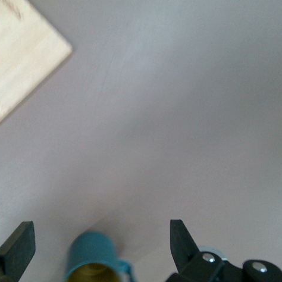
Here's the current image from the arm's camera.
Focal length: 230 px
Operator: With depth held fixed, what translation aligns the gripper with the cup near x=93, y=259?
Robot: The horizontal and vertical correction to target the cup near x=93, y=259 is 1.8 cm left and 10.8 cm down.
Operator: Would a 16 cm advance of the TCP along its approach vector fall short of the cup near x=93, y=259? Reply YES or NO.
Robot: NO
